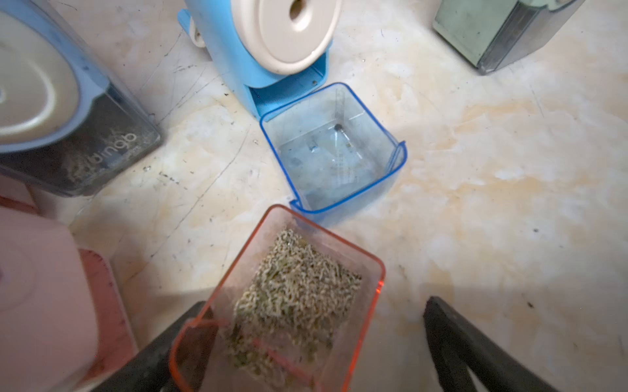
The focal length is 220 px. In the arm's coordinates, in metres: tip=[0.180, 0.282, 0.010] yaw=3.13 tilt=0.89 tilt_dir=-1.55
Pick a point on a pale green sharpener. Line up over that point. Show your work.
Pale green sharpener: pixel (496, 30)
Going straight down, the gripper lands at: (318, 317)
Error right in the picture ≈ 0.108 m
Error up in the picture ≈ 0.146 m
Picture right, in the arm's axes = (cos(yaw), sin(yaw)) = (cos(3.13), sin(3.13)) = (-1.000, 0.012)
Picture up, in the arm's axes = (-sin(yaw), cos(yaw)) = (-0.012, -1.000)
Move = error right * picture right + error up * picture up = 0.108 * (-1.000, 0.012) + 0.146 * (-0.012, -1.000) = (-0.110, -0.145) m
Goal = tip + move = (0.180, 0.282) + (-0.110, -0.145) = (0.070, 0.137) m
Length of the move = sqrt((-0.110)^2 + (-0.145)^2) = 0.182 m
Lined up already (within 0.02 m)? 0.182 >= 0.02, so no
